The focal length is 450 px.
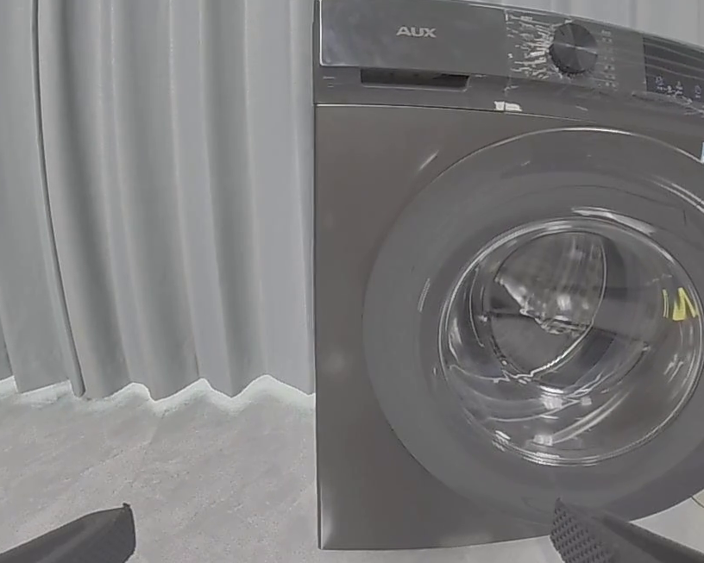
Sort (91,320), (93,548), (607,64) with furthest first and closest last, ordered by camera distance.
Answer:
(91,320), (607,64), (93,548)

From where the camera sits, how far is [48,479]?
0.81m

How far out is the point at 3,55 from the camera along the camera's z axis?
2.691 ft

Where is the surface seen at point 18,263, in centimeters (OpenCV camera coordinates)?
(-86.3, -4.9, 98.6)

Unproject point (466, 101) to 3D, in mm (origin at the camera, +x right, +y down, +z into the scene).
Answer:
(130, -204, 481)

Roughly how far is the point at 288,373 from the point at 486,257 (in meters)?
0.80

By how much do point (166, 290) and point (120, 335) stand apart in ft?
0.68

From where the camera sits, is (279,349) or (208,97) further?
(279,349)

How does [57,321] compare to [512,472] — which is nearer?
[512,472]

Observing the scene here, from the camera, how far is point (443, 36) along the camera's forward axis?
0.46 meters

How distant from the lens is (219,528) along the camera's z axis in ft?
2.49

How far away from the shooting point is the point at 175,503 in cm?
80.7

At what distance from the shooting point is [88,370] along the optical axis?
1076 mm

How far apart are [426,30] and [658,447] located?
1.791ft

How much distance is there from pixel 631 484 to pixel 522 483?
0.14 meters

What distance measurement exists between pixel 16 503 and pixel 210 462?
436mm

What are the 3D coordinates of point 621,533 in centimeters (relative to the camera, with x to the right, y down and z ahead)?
(5.3, 4.9, 7.2)

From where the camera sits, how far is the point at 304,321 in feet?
3.64

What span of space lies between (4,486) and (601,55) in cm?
132.7

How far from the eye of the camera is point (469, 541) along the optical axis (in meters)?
0.72

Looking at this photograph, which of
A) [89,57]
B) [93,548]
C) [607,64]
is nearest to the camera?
[93,548]

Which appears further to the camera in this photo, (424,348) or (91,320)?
(91,320)

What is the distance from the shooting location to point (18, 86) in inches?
33.32
